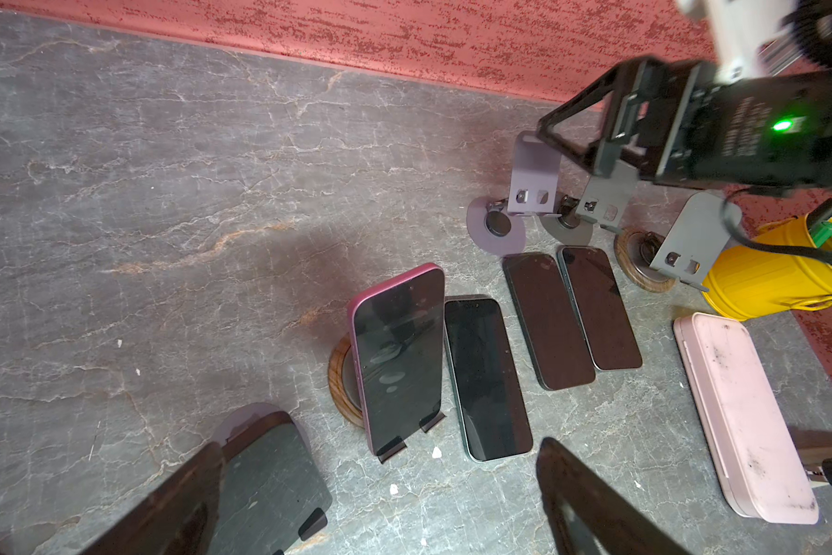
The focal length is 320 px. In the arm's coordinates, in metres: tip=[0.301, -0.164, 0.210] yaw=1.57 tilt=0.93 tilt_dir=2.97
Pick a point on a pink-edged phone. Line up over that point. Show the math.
Pink-edged phone: pixel (395, 316)
Where the gripper would land: (326, 447)
Error right in the picture ≈ 0.029 m
Error up in the picture ≈ 0.070 m
Picture right, in the arm's axes = (cos(yaw), sin(yaw)) = (cos(1.57), sin(1.57)) = (0.001, 1.000)
Picture up, in the arm's axes = (-sin(yaw), cos(yaw)) = (-1.000, 0.001)
Move = error right × picture right + error up × picture up = 0.029 × (0.001, 1.000) + 0.070 × (-1.000, 0.001) = (-0.070, 0.029) m
Goal = tip + move = (0.301, -0.164) + (-0.070, 0.029) = (0.231, -0.135) m
Length of the move = √((-0.070)² + 0.029²) = 0.076 m
Lined up already (within 0.02 m)? 0.076 ≥ 0.02, so no
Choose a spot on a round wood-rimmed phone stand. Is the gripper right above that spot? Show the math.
Round wood-rimmed phone stand: pixel (342, 372)
Where the gripper would land: (326, 447)
Error right in the picture ≈ 0.010 m
Error up in the picture ≈ 0.057 m
Picture right, in the arm's axes = (cos(yaw), sin(yaw)) = (cos(1.57), sin(1.57)) = (0.001, 1.000)
Picture up, in the arm's axes = (-sin(yaw), cos(yaw)) = (-1.000, 0.001)
Move = error right × picture right + error up × picture up = 0.010 × (0.001, 1.000) + 0.057 × (-1.000, 0.001) = (-0.057, 0.010) m
Goal = tip + move = (0.301, -0.164) + (-0.057, 0.010) = (0.244, -0.154) m
Length of the move = √((-0.057)² + 0.010²) = 0.058 m
Lined up (within 0.02 m)? 0.058 ≥ 0.02, so no
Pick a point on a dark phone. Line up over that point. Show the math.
Dark phone: pixel (547, 318)
Where the gripper would land: (326, 447)
Error right in the picture ≈ 0.244 m
Error up in the picture ≈ 0.122 m
Picture right, in the arm's axes = (cos(yaw), sin(yaw)) = (cos(1.57), sin(1.57)) = (0.001, 1.000)
Picture up, in the arm's axes = (-sin(yaw), cos(yaw)) = (-1.000, 0.001)
Move = error right × picture right + error up × picture up = 0.244 × (0.001, 1.000) + 0.122 × (-1.000, 0.001) = (-0.122, 0.244) m
Goal = tip + move = (0.301, -0.164) + (-0.122, 0.244) = (0.179, 0.080) m
Length of the move = √((-0.122)² + 0.244²) = 0.273 m
Lined up already (within 0.02 m)? 0.273 ≥ 0.02, so no
